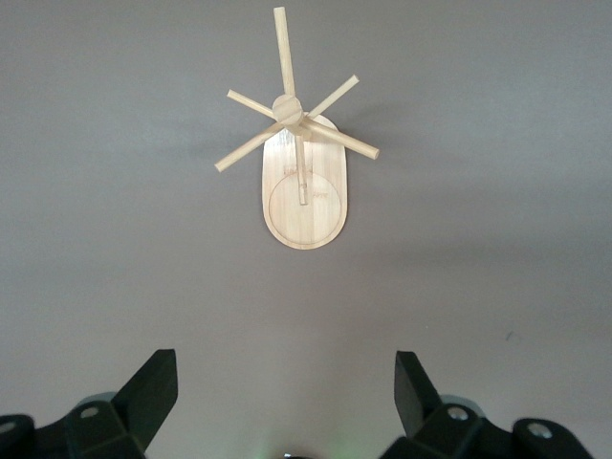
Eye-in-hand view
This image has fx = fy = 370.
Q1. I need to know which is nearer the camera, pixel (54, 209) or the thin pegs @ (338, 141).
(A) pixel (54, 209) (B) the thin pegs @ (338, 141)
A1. (B) the thin pegs @ (338, 141)

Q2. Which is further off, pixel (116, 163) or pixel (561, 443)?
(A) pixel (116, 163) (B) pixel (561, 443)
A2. (A) pixel (116, 163)

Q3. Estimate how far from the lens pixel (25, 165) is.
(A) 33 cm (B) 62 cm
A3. (B) 62 cm

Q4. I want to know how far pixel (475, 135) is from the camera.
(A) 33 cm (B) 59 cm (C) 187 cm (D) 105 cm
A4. (B) 59 cm

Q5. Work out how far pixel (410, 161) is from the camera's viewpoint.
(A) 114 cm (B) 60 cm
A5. (B) 60 cm

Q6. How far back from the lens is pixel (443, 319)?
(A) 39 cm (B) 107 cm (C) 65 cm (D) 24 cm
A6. (C) 65 cm

